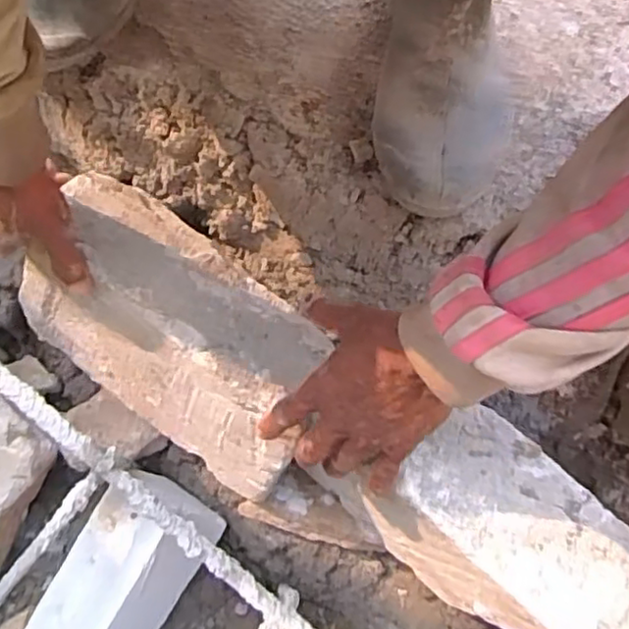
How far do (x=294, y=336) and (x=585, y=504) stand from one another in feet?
0.84

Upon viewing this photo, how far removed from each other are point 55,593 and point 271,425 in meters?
0.33

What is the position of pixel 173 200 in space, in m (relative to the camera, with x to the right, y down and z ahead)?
(-0.134, -0.108, 0.624)

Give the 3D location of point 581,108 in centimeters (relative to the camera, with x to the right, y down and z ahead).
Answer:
(22.3, -17.4, 57.7)

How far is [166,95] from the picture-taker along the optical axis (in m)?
0.59

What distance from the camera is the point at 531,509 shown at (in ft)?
1.75

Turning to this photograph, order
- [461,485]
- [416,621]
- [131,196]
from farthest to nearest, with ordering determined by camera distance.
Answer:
[416,621], [131,196], [461,485]

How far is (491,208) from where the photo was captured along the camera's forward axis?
1.803 ft

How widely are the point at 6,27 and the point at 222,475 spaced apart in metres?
0.47

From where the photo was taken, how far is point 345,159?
0.56 meters

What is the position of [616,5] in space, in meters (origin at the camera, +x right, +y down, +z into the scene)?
(0.272, -0.281, 0.615)

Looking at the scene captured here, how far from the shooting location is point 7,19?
0.37 meters

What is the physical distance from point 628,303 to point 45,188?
0.38m

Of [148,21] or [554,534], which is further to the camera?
[148,21]

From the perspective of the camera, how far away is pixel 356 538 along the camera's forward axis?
732mm

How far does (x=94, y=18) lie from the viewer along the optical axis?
0.56m

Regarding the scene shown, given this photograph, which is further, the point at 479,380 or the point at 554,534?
the point at 554,534

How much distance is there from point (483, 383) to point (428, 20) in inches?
10.62

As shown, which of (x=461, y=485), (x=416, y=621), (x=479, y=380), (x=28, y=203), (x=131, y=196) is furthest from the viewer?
(x=416, y=621)

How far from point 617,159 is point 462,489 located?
305 mm

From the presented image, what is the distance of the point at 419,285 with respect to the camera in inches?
23.12

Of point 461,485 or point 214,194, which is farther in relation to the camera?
point 214,194

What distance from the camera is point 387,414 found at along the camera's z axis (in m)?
0.46
